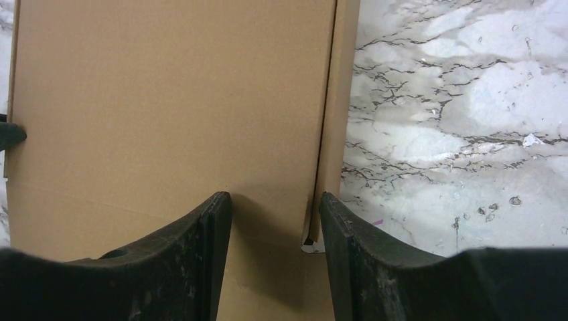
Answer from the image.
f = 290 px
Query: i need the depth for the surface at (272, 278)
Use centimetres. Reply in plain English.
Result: The depth of the surface at (272, 278) is 15.1 centimetres.
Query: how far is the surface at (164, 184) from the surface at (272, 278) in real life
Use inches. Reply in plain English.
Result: As the crow flies, the surface at (272, 278) to the surface at (164, 184) is 3.4 inches.
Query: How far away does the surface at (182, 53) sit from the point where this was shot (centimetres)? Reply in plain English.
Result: From the viewpoint of this photo, the surface at (182, 53) is 17.1 centimetres away.
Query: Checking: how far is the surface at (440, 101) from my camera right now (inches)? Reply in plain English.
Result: The depth of the surface at (440, 101) is 7.4 inches.
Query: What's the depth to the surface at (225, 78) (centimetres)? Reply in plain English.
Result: The camera sees the surface at (225, 78) at a depth of 16.0 centimetres.
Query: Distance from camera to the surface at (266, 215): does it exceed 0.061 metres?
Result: Yes.
